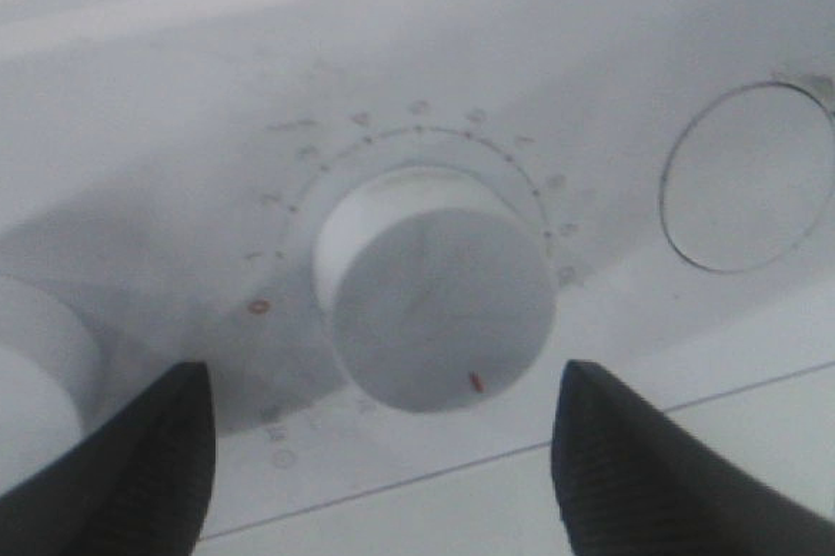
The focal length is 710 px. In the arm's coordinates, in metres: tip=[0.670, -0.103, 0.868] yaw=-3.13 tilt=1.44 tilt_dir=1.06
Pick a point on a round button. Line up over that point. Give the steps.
Round button: at (750, 177)
Going straight down, the gripper lands at: (439, 398)
Offset right in the image ≈ -0.024 m (measured in the arm's xy plane; from this camera angle, the point appears right of the landing spot)
Offset up in the image ≈ -0.001 m
Image right, in the arm's axes = (cos(yaw), sin(yaw)) = (cos(-3.13), sin(-3.13)) = (-1.000, -0.012)
Image up, in the arm's axes = (-sin(yaw), cos(yaw)) = (0.012, -1.000)
Move = offset right × image right + offset up × image up = -0.024 × (-1.000, -0.012) + (-0.001) × (0.012, -1.000) = (0.024, 0.001) m
Target = tip + move = (0.670, -0.103) + (0.024, 0.001) = (0.694, -0.102) m
Distance to move = √(0.024² + 0.001²) = 0.024 m
Lined up before the move (within 0.02 m)? 0.024 ≥ 0.02, so no
